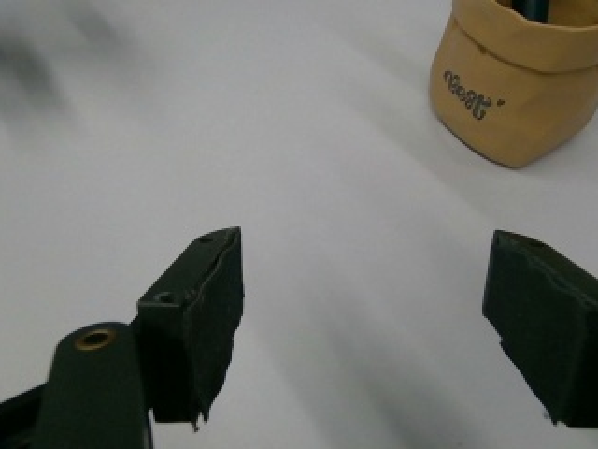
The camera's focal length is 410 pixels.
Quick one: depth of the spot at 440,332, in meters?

0.164 m

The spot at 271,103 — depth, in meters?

0.259 m

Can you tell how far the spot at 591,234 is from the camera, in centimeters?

17.7 cm

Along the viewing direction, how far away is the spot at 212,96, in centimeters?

27.2 cm

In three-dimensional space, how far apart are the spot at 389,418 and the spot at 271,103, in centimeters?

19.1 cm

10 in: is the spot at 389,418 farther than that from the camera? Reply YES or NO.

NO

